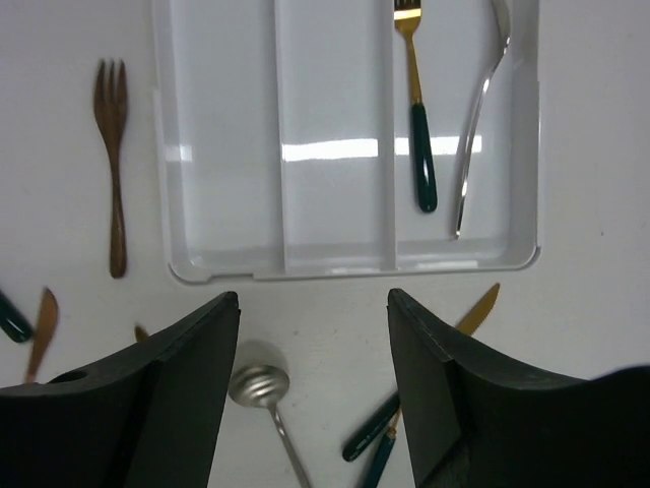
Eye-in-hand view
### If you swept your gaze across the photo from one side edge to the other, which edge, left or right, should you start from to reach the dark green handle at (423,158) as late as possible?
left

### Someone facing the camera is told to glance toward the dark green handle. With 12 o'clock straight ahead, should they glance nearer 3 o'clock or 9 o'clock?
9 o'clock

